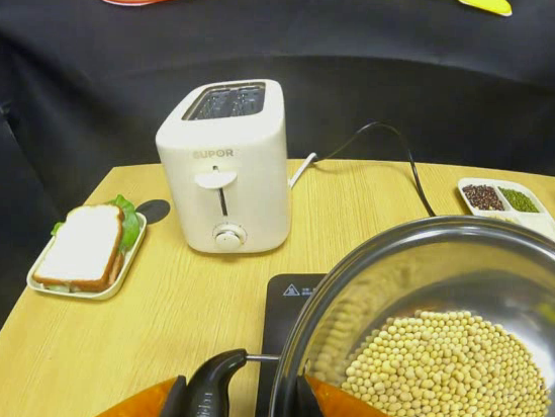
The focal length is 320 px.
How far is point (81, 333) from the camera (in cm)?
27.9
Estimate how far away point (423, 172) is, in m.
0.458
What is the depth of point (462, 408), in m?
0.152
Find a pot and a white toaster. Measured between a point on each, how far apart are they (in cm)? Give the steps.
Pot: pixel (444, 263), depth ≈ 20.0 cm
White toaster: pixel (219, 137), depth ≈ 25.1 cm
Difference across the image ≈ 19.9 cm
Depth difference = 25.1 − 20.0 = 5.1 cm
Total distance = √(difference across the image² + depth difference²) = √(19.9² + 5.1²) = 20.5 cm
